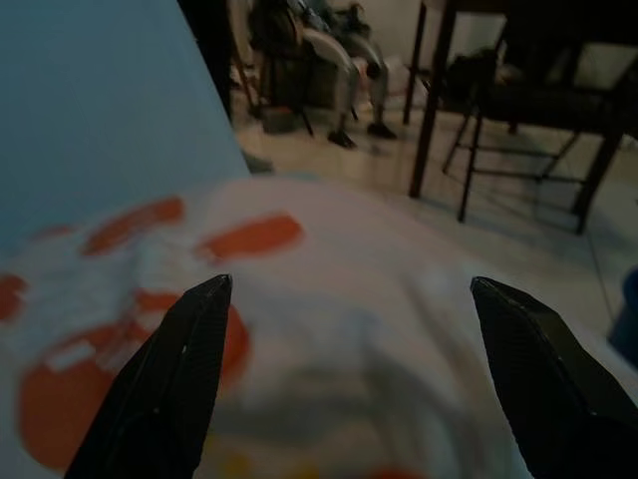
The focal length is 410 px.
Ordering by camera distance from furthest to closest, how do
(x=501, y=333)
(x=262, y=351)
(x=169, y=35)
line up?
(x=169, y=35)
(x=262, y=351)
(x=501, y=333)

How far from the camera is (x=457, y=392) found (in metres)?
0.127

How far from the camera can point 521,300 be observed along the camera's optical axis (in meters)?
0.094

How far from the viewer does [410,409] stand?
0.126 m

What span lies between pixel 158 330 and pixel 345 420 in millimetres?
73

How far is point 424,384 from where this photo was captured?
0.421ft

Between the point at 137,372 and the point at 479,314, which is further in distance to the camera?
the point at 479,314

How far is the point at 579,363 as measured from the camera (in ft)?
0.247

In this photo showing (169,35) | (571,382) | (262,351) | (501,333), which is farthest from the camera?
(169,35)

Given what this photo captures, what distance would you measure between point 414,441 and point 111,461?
89 millimetres

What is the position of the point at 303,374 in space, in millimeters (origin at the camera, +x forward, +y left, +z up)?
(135, 5, -47)

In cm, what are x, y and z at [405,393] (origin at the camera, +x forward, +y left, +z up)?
(12.9, -2.8, -5.1)

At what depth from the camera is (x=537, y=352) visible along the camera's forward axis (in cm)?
8.0

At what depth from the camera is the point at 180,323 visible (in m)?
0.085

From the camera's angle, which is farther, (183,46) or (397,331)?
(183,46)

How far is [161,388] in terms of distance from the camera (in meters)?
0.070

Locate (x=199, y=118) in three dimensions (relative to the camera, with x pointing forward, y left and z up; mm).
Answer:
(371, 110, 106)

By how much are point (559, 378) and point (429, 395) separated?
0.059 metres

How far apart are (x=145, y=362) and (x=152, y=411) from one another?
0.038 feet

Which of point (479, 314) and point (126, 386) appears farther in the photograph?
point (479, 314)

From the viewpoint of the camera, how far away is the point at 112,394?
7.1 cm

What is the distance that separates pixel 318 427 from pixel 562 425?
7.6 centimetres

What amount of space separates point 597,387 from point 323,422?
81 mm
